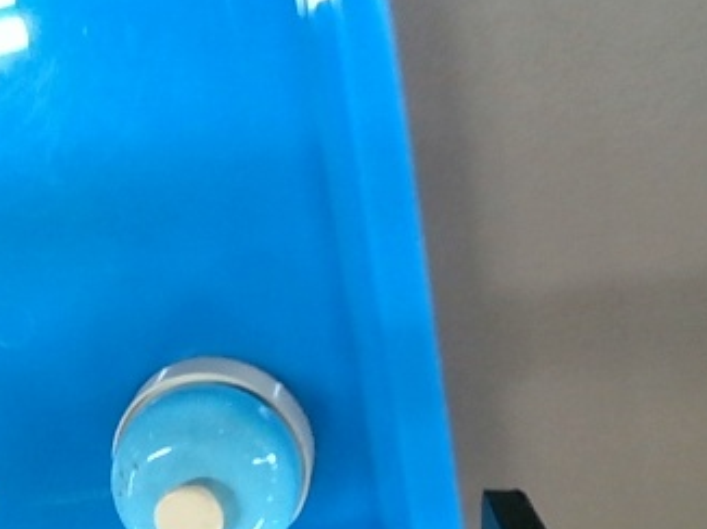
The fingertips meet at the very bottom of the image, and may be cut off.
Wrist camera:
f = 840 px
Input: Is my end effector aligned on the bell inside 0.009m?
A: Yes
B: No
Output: B
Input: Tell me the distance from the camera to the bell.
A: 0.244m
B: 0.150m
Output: A
